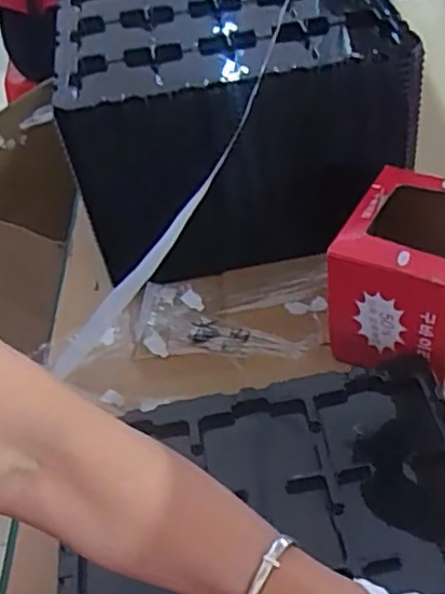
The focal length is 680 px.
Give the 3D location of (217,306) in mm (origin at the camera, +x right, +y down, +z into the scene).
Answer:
(-4, 15, 796)

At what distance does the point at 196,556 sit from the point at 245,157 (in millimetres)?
501

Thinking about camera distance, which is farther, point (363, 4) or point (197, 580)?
point (363, 4)

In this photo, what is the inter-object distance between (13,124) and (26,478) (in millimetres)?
1172

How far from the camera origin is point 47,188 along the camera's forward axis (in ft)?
4.695

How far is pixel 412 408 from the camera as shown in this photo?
1.911 ft

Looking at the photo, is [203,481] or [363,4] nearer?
[203,481]

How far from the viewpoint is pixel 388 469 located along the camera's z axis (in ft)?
1.796

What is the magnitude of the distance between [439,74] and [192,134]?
2.126 ft

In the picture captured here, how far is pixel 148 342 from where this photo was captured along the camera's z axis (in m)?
0.745

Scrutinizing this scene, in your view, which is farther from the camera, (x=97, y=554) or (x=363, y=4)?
(x=363, y=4)

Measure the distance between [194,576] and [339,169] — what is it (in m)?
0.493

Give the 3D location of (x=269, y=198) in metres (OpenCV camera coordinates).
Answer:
(0.056, -0.106, 0.773)

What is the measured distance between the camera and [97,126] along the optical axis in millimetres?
682

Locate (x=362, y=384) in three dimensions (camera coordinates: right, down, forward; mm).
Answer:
(130, 82, 611)

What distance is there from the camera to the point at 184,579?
1.137 feet

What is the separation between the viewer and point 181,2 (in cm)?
88.5

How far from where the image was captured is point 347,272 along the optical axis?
626 mm

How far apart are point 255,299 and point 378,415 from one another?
0.825ft

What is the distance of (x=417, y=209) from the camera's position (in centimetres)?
65.7

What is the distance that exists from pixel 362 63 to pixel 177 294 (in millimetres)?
321
